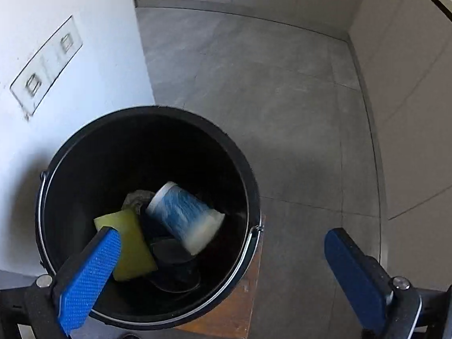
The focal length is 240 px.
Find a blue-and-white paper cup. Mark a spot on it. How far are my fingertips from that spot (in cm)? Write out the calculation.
Where the fingertips would meet: at (224, 226), depth ~ 12.9 cm
Blue-and-white paper cup: at (184, 216), depth ~ 29.3 cm
Ahead = object depth - fingertip depth = 29.3 - 12.9 = 16.4 cm
Right of the fingertips ~ -4.8 cm
Down from the fingertips ~ 3.3 cm
Distance = sqrt(ahead**2 + right**2 + down**2) = sqrt(16.4**2 + (-4.8)**2 + 3.3**2) = 17.4 cm
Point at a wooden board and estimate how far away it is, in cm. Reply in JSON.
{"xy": [234, 310], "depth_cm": 36.7}
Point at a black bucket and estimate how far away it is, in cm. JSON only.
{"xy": [147, 113], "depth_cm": 26.8}
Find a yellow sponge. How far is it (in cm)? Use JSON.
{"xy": [131, 242], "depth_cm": 30.8}
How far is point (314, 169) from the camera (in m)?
0.97
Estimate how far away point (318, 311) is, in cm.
70.1
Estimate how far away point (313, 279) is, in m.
0.76
